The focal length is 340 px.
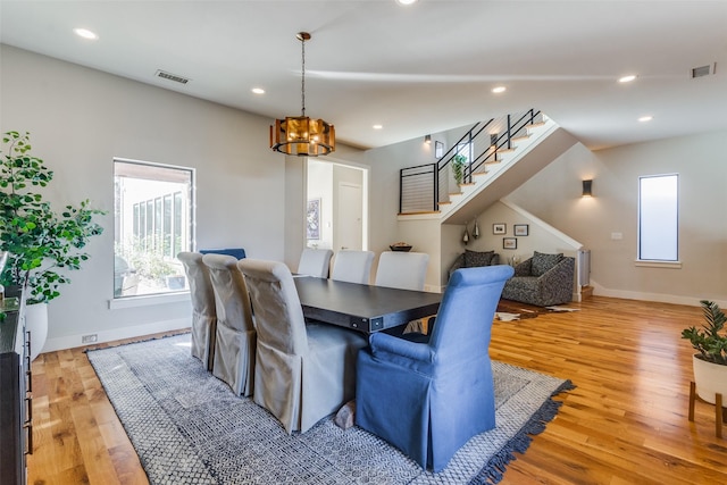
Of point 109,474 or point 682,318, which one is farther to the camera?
point 682,318

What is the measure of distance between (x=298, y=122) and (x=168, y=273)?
275cm

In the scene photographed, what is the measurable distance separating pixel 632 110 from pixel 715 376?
3960mm

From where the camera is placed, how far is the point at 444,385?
1732mm

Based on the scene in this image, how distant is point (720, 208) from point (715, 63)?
3.46 metres

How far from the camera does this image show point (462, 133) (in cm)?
942

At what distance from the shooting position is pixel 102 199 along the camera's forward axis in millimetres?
3670

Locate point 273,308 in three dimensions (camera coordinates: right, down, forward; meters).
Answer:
(-0.53, 0.39, 2.02)

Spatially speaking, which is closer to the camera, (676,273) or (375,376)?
(375,376)

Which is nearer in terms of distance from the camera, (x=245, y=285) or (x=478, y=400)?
(x=478, y=400)

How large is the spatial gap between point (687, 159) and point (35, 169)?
8810 mm

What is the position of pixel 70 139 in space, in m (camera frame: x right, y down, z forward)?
(-2.95, -1.04, 3.48)

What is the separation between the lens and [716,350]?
2014mm

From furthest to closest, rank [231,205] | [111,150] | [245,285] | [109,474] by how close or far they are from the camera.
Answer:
[231,205] > [111,150] > [245,285] > [109,474]

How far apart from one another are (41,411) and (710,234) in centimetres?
855

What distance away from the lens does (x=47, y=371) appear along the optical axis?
2869 mm

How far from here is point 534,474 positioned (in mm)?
1682

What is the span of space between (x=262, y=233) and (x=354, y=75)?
250 centimetres

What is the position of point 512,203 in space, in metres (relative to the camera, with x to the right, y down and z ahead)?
(3.17, -0.82, 7.31)

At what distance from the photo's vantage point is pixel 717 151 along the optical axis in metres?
5.57

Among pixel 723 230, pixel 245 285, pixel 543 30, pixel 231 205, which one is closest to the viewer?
pixel 245 285

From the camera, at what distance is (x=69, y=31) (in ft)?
9.52

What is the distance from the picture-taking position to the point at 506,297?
20.5 feet
